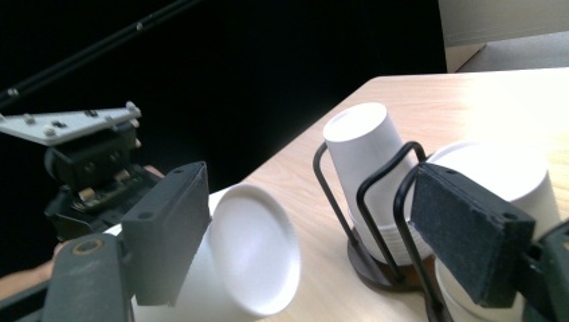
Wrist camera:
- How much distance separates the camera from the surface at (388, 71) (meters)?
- Maybe 1.226 m.
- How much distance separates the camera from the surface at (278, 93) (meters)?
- Maybe 1.129 m.
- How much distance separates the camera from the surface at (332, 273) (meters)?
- Maybe 0.315 m.
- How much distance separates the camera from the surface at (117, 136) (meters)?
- Maybe 0.210 m.
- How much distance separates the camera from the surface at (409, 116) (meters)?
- Maybe 0.491 m.
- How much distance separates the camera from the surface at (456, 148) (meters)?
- Maybe 0.167 m.
